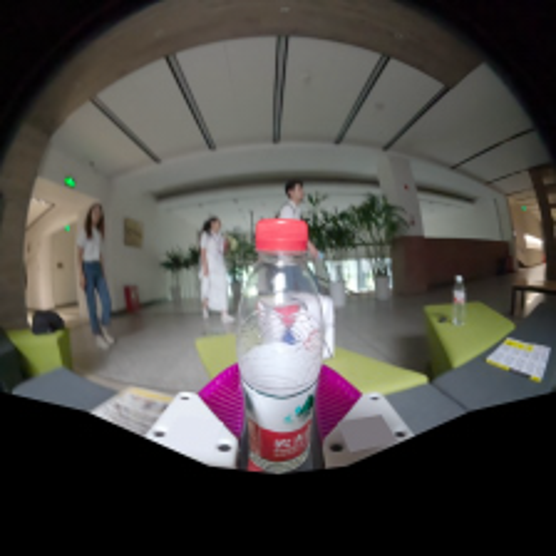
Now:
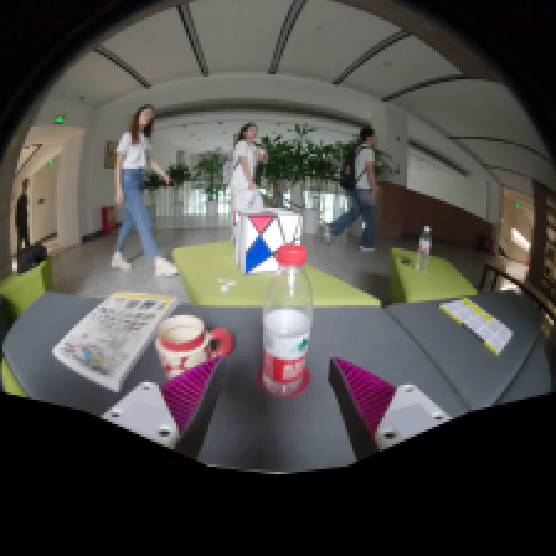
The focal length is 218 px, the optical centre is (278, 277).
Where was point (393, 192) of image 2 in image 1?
[413, 245]
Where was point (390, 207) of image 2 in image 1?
[413, 261]
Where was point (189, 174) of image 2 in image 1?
hidden
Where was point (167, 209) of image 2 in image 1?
[192, 291]
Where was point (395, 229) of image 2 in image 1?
[421, 283]
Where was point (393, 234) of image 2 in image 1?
[420, 289]
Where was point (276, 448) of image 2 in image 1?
out of view
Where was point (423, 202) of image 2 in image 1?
[442, 246]
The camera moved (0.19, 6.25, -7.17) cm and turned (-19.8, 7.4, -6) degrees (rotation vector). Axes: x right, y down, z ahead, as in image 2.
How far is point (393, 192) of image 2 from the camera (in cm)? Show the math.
Same point in image 1: (413, 245)
Lens distortion: too large to triangulate
Depth by eye ≈ 375.6 cm
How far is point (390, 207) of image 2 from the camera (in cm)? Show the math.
Same point in image 1: (413, 261)
Lens distortion: too large to triangulate
Depth by eye ≈ 388.3 cm
